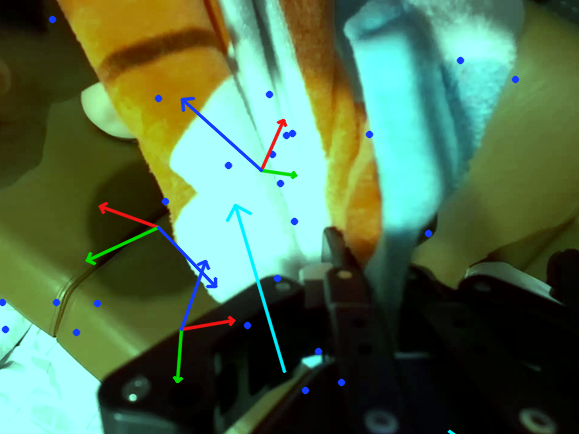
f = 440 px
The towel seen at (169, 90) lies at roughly 15.9 cm from the camera.
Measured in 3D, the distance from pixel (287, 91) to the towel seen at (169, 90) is 4.3 cm.
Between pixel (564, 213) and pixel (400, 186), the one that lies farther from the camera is pixel (564, 213).
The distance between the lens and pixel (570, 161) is 71.6 cm.
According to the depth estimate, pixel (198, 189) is 16.1 cm from the camera.
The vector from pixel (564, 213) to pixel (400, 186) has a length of 74.8 cm.
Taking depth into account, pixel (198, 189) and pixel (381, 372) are 10.1 cm apart.
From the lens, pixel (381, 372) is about 8.1 cm away.
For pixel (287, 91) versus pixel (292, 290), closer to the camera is pixel (292, 290).
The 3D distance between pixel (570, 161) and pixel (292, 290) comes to 75.1 cm.
